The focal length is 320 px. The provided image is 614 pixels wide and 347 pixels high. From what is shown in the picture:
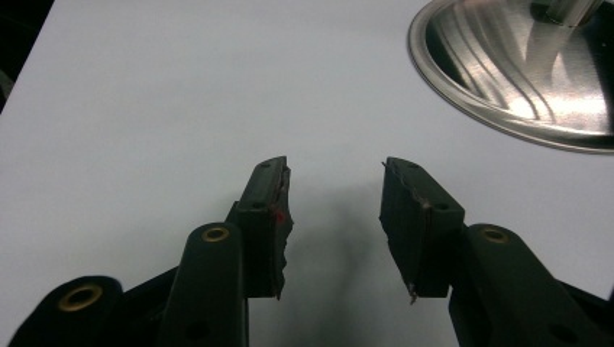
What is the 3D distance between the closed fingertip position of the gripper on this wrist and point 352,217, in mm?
21

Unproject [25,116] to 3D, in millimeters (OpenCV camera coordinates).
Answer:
(-149, -30, 165)

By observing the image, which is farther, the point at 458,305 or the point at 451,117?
the point at 451,117

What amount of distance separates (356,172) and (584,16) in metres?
0.14

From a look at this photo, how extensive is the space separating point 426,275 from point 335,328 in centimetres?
4.4

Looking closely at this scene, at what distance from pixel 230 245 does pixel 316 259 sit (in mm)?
58

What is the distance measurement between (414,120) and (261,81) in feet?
0.28

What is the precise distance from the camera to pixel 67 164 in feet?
0.48

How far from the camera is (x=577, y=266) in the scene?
4.27 inches

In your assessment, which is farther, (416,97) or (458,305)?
(416,97)

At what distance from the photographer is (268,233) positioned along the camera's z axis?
69mm

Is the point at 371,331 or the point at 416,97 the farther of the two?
the point at 416,97

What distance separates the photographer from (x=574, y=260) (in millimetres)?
110

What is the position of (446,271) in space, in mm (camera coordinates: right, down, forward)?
(32, 22, 71)

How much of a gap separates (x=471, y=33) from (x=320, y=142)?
113mm

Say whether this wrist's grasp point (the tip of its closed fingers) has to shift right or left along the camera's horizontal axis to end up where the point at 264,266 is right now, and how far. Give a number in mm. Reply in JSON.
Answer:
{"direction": "left", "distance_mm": 19}

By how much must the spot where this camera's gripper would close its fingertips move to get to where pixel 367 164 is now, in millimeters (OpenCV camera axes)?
(16, -6, 26)

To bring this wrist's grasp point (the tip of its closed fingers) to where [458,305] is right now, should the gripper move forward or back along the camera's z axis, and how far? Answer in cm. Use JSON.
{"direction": "back", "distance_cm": 4.6}

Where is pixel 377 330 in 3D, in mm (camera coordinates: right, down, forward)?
(22, 50, 100)

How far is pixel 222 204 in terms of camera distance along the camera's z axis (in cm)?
13.0

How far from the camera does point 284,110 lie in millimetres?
159

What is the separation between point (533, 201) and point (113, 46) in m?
0.24

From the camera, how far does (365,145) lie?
5.67 inches

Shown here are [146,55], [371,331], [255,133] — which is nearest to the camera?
[371,331]

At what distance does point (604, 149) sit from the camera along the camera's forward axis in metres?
0.13

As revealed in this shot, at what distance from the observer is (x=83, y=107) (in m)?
0.17

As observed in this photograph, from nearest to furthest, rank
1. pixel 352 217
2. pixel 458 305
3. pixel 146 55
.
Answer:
pixel 458 305 < pixel 352 217 < pixel 146 55
